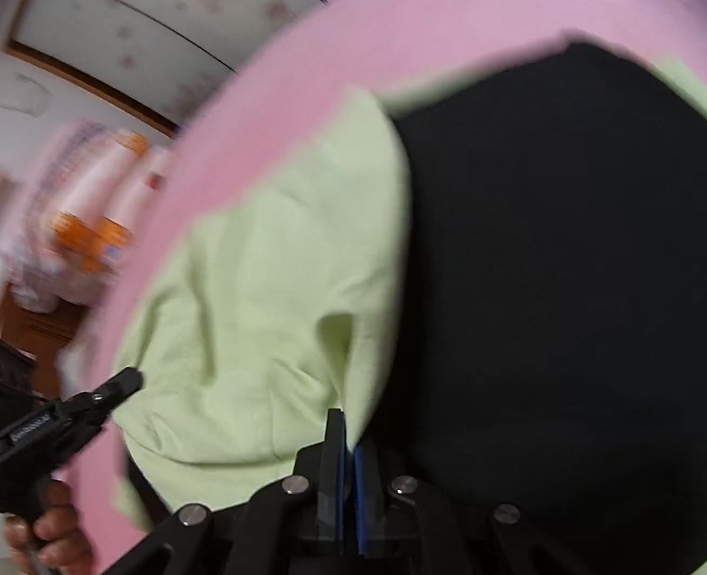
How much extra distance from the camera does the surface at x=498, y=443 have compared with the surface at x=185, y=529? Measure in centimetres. 4.0
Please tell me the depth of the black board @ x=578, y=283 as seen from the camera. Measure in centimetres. 9.7
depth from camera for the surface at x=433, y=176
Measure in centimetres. 16.2
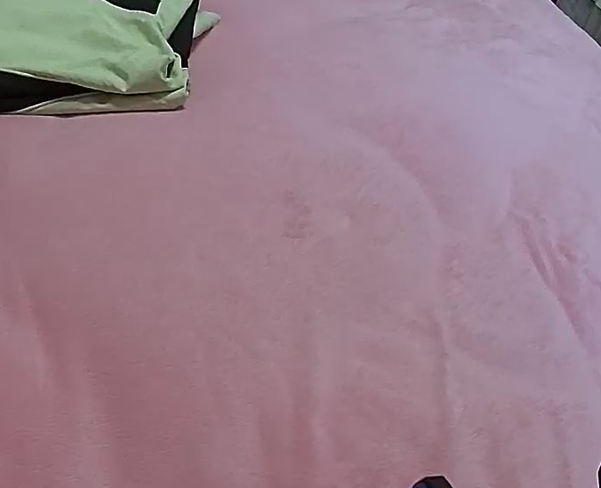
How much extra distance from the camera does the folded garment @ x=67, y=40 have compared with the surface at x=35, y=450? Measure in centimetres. 24.5
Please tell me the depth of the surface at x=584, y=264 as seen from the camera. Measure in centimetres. 46.0
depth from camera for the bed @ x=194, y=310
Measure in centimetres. 33.4
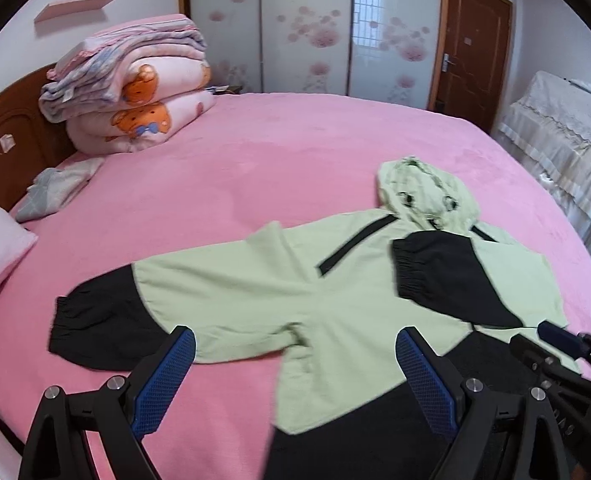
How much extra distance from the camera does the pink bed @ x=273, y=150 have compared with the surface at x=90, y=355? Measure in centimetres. 47.2
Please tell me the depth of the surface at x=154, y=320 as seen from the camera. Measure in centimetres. 32.0
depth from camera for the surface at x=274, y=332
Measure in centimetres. 29.9
